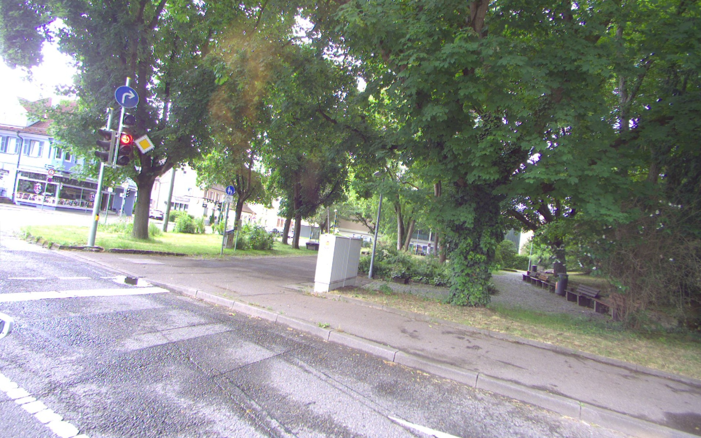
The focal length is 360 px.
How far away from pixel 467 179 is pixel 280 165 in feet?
53.7

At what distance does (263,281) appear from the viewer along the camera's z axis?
31.4ft

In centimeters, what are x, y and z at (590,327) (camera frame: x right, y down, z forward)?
(541, 217, 818)

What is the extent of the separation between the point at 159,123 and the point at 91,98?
266cm

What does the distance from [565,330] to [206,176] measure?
83.0 feet

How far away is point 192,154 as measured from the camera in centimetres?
1460

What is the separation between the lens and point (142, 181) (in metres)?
15.2

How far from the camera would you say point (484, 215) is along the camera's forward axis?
8338 millimetres

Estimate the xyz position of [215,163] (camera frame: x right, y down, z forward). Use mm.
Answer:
(-9954, -4618, 26375)

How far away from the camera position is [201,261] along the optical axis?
12438 mm

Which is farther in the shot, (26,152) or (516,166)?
(26,152)

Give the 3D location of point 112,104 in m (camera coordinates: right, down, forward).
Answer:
(-8.45, -4.23, 12.73)

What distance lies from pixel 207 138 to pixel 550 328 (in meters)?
13.0

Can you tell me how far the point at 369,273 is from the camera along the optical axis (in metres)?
14.5

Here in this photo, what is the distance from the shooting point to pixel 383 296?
885 cm

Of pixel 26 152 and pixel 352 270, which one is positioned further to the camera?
pixel 26 152

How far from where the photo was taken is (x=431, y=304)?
8.54 meters

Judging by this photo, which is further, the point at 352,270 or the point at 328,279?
the point at 352,270

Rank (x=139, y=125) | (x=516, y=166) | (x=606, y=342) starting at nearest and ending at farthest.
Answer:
(x=606, y=342)
(x=516, y=166)
(x=139, y=125)

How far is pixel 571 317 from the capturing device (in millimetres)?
9673

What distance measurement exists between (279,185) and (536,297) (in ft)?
57.9

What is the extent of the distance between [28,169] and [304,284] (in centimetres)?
4220

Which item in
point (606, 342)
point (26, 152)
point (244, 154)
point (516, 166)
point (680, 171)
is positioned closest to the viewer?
point (606, 342)
